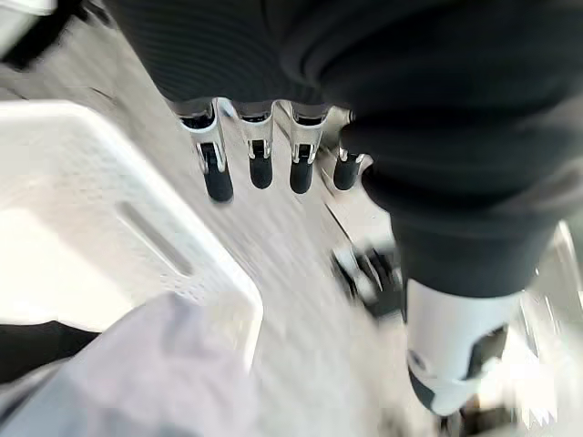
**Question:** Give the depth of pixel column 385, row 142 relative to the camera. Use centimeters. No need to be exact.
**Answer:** 7

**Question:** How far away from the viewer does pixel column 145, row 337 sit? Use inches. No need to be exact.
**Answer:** 8

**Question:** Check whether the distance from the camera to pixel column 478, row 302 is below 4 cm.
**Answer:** No

